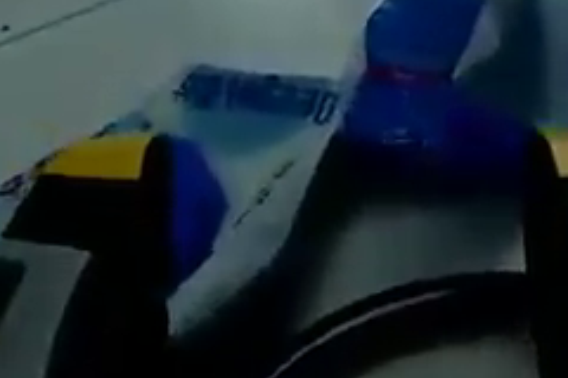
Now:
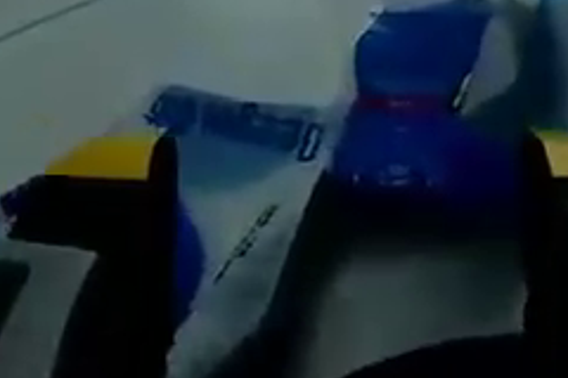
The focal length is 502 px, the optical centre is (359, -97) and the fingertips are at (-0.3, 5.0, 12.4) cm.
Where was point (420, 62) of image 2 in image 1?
[423, 40]
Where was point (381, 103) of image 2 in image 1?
[387, 74]
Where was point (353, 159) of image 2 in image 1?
[362, 122]
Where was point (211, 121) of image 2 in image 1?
[236, 93]
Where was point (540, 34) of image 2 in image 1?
[528, 12]
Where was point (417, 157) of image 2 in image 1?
[417, 120]
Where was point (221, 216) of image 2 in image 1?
[240, 174]
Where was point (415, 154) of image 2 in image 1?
[415, 118]
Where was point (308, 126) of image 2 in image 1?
[324, 94]
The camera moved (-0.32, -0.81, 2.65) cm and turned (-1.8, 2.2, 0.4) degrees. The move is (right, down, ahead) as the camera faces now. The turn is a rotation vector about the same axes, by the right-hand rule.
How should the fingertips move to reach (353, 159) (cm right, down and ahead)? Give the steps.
Same point in image 1: (362, 122)
Lens distortion: too large to triangulate
Depth by eye: about 14.6 cm
Right of the camera: about -0.2 cm
Down from the camera: about 8.2 cm
From the fingertips = (right, down, depth) - fingertips = (-0.2, 8.2, 14.6) - (-0.3, 5.0, 12.4) = (0.1, 3.2, 2.2) cm
Between the fingers? no
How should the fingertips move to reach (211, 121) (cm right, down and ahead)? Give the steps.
Same point in image 1: (236, 93)
Lens distortion: too large to triangulate
Depth by eye: about 18.3 cm
Right of the camera: about -6.0 cm
Down from the camera: about 8.8 cm
From the fingertips = (right, down, depth) - fingertips = (-6.0, 8.8, 18.3) - (-0.3, 5.0, 12.4) = (-5.7, 3.8, 5.9) cm
Between the fingers? no
